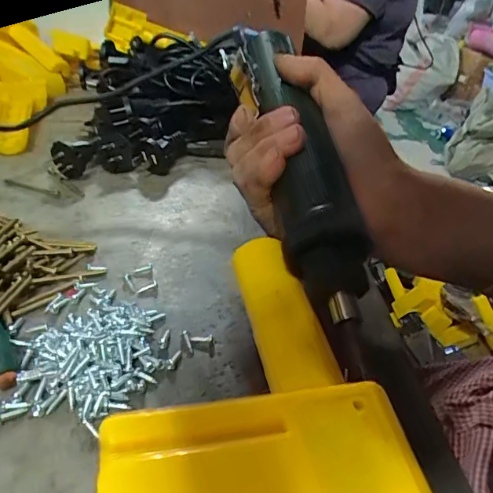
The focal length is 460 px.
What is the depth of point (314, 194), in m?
0.25
